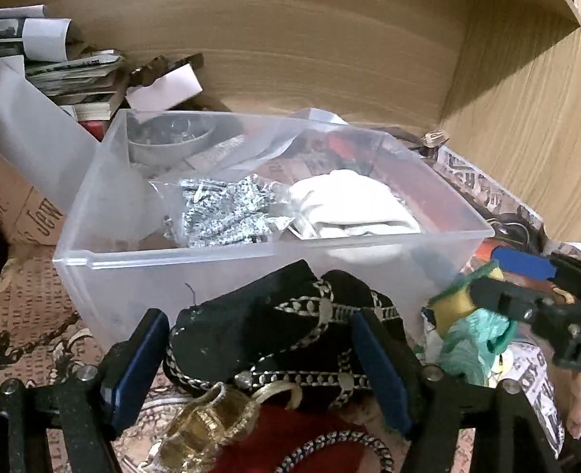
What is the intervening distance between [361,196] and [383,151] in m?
0.105

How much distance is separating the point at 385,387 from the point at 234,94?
0.360 meters

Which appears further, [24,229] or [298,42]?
[298,42]

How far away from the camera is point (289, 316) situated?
3.83 inches

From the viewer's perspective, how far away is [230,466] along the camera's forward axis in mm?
95

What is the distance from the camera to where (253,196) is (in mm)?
193

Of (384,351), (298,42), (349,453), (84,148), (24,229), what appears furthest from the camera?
(298,42)

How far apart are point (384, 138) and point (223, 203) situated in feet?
0.622

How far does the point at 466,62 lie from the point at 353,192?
1.336 ft

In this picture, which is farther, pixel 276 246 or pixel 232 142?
pixel 232 142

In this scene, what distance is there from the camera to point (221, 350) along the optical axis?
0.095 metres

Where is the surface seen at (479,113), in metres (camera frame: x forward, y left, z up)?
(0.386, -0.320, 0.200)

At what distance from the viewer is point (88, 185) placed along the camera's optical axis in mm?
113

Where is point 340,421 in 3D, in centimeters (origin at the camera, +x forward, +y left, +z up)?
(12.8, -2.8, -9.3)

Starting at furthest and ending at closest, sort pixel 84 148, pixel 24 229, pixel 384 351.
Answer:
pixel 84 148 > pixel 24 229 > pixel 384 351

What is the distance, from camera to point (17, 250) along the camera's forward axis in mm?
158

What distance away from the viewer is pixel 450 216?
21.4cm

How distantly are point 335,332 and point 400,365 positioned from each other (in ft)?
0.129

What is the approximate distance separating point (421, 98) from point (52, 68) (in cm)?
51.4

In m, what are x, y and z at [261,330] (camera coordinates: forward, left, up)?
(0.097, 0.009, -0.032)

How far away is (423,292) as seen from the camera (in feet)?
0.651

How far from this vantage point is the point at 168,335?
0.099 m

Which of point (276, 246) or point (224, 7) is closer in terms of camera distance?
point (276, 246)
